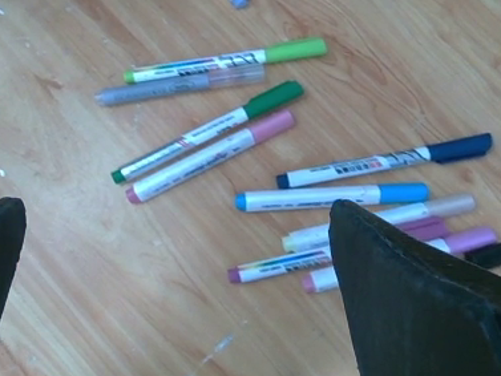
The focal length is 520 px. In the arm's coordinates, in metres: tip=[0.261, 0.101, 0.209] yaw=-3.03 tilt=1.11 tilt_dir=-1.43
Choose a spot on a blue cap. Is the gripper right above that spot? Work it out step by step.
Blue cap: at (415, 191)
Where the gripper would land: (206, 248)
Gap right in the image ≈ 0.134 m
Gap up in the image ≈ 0.033 m
Image right, in the arm's axes = (cos(yaw), sin(yaw)) = (cos(-3.03), sin(-3.03)) = (-0.994, -0.111)
Image up, in the arm's axes = (-sin(yaw), cos(yaw)) = (0.111, -0.994)
Move = gap right · image right + gap up · image up = 0.134 · (-0.994, -0.111) + 0.033 · (0.111, -0.994) = (-0.130, -0.048) m
Goal = tip + move = (0.261, 0.101) + (-0.130, -0.048) = (0.131, 0.053) m
Length of the move = √((-0.130)² + (-0.048)²) = 0.139 m
Lined up (within 0.02 m)? 0.139 ≥ 0.02, so no
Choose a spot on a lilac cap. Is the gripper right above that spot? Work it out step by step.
Lilac cap: at (267, 128)
Where the gripper would land: (206, 248)
Gap right in the image ≈ 0.042 m
Gap up in the image ≈ 0.078 m
Image right, in the arm's axes = (cos(yaw), sin(yaw)) = (cos(-3.03), sin(-3.03)) = (-0.994, -0.111)
Image up, in the arm's axes = (-sin(yaw), cos(yaw)) = (0.111, -0.994)
Move = gap right · image right + gap up · image up = 0.042 · (-0.994, -0.111) + 0.078 · (0.111, -0.994) = (-0.033, -0.082) m
Goal = tip + move = (0.261, 0.101) + (-0.033, -0.082) = (0.228, 0.019) m
Length of the move = √((-0.033)² + (-0.082)²) = 0.088 m
Lined up (within 0.02 m)? 0.088 ≥ 0.02, so no
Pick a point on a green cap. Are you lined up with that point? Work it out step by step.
Green cap: at (287, 89)
Where the gripper would land: (206, 248)
Gap right in the image ≈ 0.056 m
Gap up in the image ≈ 0.104 m
Image right, in the arm's axes = (cos(yaw), sin(yaw)) = (cos(-3.03), sin(-3.03)) = (-0.994, -0.111)
Image up, in the arm's axes = (-sin(yaw), cos(yaw)) = (0.111, -0.994)
Move = gap right · image right + gap up · image up = 0.056 · (-0.994, -0.111) + 0.104 · (0.111, -0.994) = (-0.044, -0.110) m
Goal = tip + move = (0.261, 0.101) + (-0.044, -0.110) = (0.217, -0.009) m
Length of the move = √((-0.044)² + (-0.110)²) = 0.118 m
Lined up (within 0.02 m)? 0.118 ≥ 0.02, so no
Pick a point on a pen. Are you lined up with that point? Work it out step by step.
Pen: at (471, 148)
Where the gripper would land: (206, 248)
Gap right in the image ≈ 0.172 m
Gap up in the image ≈ 0.061 m
Image right, in the arm's axes = (cos(yaw), sin(yaw)) = (cos(-3.03), sin(-3.03)) = (-0.994, -0.111)
Image up, in the arm's axes = (-sin(yaw), cos(yaw)) = (0.111, -0.994)
Move = gap right · image right + gap up · image up = 0.172 · (-0.994, -0.111) + 0.061 · (0.111, -0.994) = (-0.164, -0.080) m
Goal = tip + move = (0.261, 0.101) + (-0.164, -0.080) = (0.097, 0.021) m
Length of the move = √((-0.164)² + (-0.080)²) = 0.182 m
Lined up (within 0.02 m)? 0.182 ≥ 0.02, so no
